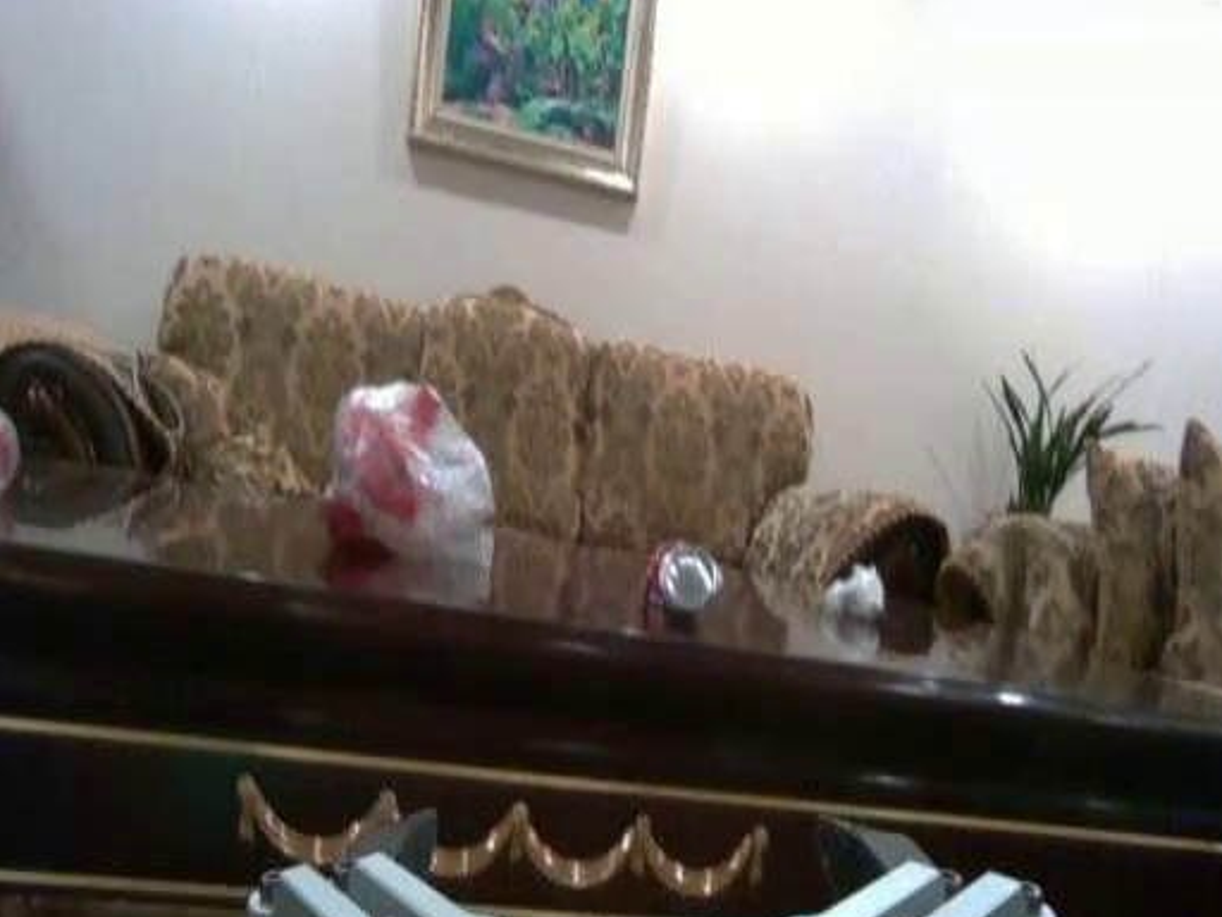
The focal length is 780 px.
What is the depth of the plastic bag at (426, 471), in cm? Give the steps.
Real span ≈ 15.9 cm
Edge pixels: (334, 466), (489, 476)
Span in pixels = sqrt((489 - 334)^2 + (476 - 466)^2) = 155 px
Distance from the camera = focal length * real span / span in pixels = 780 * 15.9 / 155 = 80.0 cm
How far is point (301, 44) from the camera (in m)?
2.542
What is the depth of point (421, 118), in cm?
260.6
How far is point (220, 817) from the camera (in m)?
0.634
